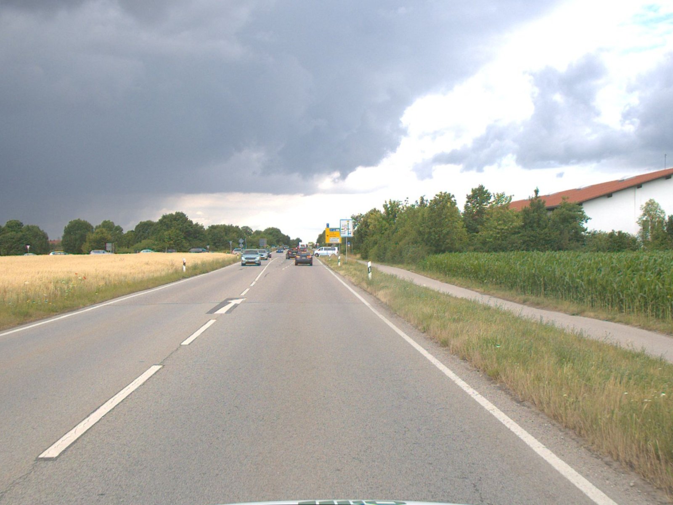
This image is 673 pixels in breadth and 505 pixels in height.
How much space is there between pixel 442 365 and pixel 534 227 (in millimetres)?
56751

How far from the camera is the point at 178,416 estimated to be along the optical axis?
6.23 metres

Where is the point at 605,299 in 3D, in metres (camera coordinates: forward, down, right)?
(21.05, 1.36, 8.22)

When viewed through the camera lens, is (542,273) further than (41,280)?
Yes

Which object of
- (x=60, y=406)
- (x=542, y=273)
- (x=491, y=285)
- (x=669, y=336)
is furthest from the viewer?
(x=491, y=285)

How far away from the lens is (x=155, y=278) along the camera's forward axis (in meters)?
33.9

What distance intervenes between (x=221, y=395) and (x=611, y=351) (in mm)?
5765

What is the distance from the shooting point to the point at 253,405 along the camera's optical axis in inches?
268

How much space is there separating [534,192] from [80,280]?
49.8 meters

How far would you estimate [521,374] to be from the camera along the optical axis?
24.7ft

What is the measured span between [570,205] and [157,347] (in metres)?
60.6

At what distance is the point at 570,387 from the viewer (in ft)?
22.1

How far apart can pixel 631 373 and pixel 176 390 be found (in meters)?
4.92

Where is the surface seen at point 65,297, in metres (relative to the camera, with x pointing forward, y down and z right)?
(20.43, 1.31, -8.23)

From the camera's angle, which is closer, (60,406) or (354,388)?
(60,406)

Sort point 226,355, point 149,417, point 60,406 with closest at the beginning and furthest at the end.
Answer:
point 149,417 < point 60,406 < point 226,355

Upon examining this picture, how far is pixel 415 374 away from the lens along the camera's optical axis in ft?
28.2

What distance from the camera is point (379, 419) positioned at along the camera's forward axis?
20.5 ft

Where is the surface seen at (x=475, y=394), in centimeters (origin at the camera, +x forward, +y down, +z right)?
(743, 147, 151)

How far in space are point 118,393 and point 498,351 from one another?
4.66 meters

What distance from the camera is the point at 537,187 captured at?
212 feet

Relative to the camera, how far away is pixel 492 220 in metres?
63.1

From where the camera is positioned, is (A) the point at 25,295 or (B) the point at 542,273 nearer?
(A) the point at 25,295
